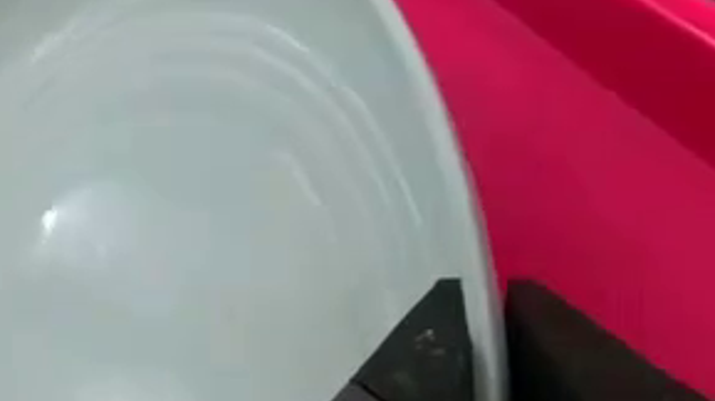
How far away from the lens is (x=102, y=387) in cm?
18.2

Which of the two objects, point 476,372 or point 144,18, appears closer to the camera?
point 476,372

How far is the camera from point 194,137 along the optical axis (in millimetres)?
172

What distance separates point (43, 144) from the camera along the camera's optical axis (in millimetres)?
196

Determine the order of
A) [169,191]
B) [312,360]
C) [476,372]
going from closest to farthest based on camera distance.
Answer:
[476,372], [312,360], [169,191]

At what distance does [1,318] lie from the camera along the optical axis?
0.20 metres

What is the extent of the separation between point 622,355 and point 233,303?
0.10 metres

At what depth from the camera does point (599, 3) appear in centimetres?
17.0

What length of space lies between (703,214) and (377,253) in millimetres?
70

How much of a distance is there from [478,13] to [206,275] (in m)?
0.10

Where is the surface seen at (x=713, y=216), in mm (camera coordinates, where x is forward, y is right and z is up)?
(155, 71, -3)

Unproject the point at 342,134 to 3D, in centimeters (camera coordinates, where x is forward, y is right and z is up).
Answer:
(14.1, -0.2, 1.2)

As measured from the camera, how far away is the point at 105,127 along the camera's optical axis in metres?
0.19

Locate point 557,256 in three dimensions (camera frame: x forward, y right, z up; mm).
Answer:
(168, 43, -12)

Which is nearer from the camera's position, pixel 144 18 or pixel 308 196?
pixel 308 196

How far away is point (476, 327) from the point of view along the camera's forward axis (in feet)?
0.29

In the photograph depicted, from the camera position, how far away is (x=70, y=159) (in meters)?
0.19

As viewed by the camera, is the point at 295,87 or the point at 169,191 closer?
the point at 295,87

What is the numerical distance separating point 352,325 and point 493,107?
0.08 m

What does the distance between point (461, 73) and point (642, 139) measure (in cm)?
5.2

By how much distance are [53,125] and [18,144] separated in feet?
0.04

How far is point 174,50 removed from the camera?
0.17 metres

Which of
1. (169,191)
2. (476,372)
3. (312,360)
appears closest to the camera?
(476,372)
